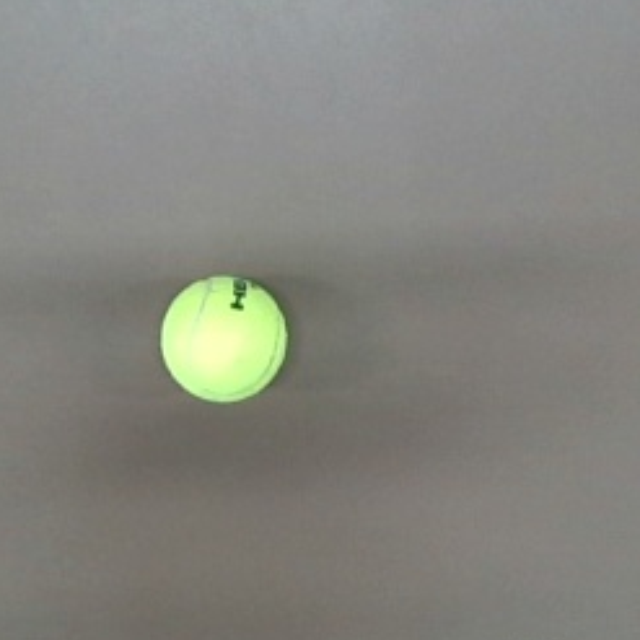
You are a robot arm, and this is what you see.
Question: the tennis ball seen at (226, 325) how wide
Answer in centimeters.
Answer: approximately 6.2 cm

